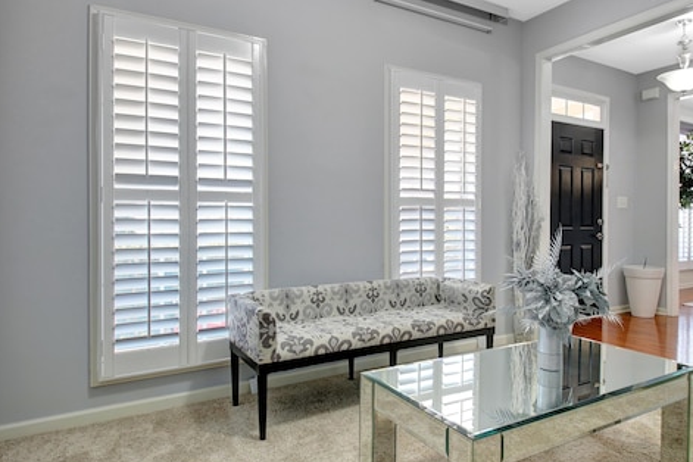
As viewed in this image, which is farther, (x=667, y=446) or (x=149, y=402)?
(x=149, y=402)

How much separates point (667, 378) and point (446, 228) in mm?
2158

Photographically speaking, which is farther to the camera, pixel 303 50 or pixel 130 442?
pixel 303 50

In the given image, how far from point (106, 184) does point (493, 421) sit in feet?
7.57

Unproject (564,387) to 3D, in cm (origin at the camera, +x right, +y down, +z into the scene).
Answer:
(83, 60, 177)

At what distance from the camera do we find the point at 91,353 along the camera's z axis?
2.65m

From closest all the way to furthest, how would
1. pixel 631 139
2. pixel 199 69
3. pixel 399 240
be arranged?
1. pixel 199 69
2. pixel 399 240
3. pixel 631 139

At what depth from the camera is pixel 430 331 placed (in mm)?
2940

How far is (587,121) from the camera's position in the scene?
17.4 feet

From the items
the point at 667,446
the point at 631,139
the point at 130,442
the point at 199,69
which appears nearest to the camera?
the point at 667,446

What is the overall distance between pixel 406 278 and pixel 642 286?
337 cm

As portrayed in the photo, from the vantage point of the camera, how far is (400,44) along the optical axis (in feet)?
12.2

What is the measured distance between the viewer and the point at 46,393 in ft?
8.44

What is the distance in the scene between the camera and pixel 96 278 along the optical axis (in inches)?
104

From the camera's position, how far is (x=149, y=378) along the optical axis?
9.15ft

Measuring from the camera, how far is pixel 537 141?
166 inches

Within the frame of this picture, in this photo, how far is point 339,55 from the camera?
3.46 m

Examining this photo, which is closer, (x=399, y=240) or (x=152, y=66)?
(x=152, y=66)

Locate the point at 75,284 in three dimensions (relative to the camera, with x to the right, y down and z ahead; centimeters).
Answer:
(-146, 29, 264)

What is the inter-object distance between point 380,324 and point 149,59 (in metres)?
2.01

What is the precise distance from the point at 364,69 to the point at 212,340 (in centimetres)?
216

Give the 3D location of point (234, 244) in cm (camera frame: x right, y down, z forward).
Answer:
(-69, 9, 301)

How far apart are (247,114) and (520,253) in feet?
8.37
